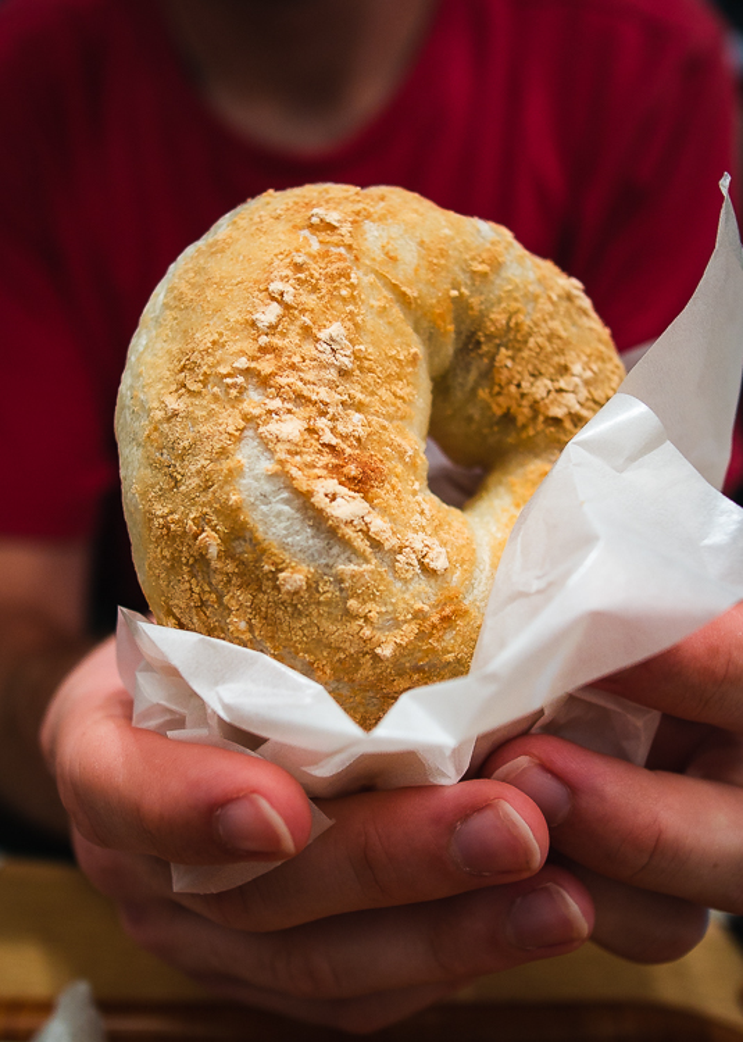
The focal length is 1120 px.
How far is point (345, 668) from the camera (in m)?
0.21
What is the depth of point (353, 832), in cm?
22.5
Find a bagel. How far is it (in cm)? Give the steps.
Position in the image: (346, 427)
Edges: (238, 643), (454, 214)
Apparent size = √((454 − 238)² + (643 − 214)²) = 480 px
Actual size ≈ 9.5 cm
Depth = focal length × actual size ÷ apparent size = 1120 × 9.5 ÷ 480 = 22.2 cm
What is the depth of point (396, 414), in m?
0.23
